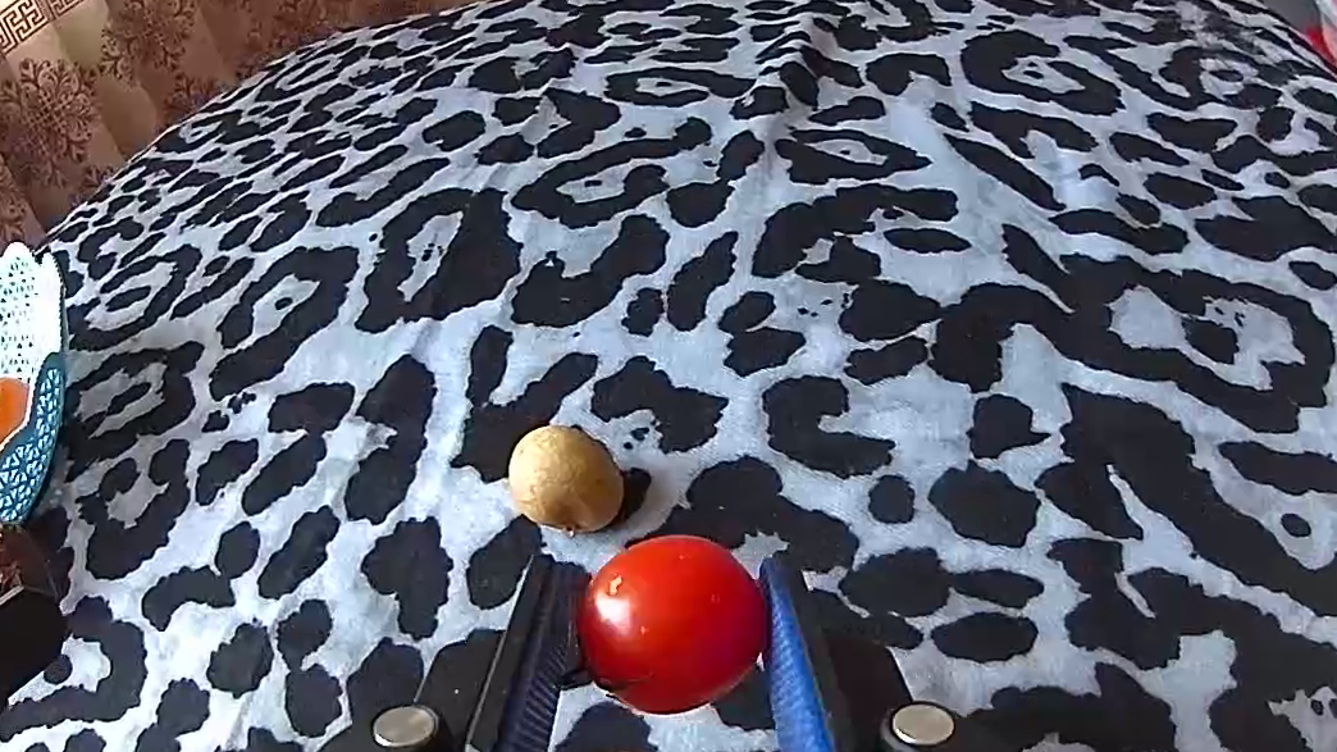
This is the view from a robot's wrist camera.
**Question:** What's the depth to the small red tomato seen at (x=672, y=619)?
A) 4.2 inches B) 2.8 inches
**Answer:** A) 4.2 inches

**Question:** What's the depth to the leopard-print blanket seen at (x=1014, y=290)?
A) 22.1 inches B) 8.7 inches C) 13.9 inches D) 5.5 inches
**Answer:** B) 8.7 inches

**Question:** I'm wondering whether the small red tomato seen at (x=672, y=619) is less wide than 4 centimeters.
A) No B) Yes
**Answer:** B) Yes

